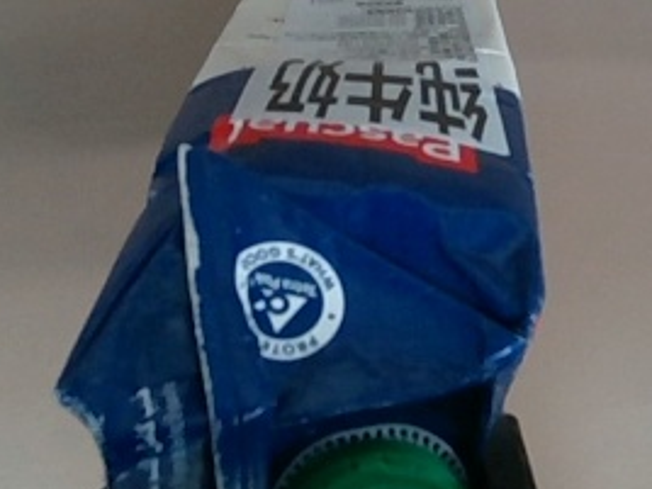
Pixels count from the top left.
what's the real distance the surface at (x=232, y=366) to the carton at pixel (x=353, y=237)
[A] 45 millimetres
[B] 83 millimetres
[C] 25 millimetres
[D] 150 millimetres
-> [C] 25 millimetres
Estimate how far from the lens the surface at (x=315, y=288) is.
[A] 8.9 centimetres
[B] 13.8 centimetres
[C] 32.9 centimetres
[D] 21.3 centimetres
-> [B] 13.8 centimetres
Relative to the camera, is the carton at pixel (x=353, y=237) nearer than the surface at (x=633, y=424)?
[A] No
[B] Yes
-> [B] Yes
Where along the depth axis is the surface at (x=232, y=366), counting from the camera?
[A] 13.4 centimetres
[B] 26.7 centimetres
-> [A] 13.4 centimetres
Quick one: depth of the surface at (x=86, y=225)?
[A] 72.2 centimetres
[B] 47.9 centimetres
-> [B] 47.9 centimetres
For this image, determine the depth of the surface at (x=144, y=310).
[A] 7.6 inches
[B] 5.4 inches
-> [B] 5.4 inches
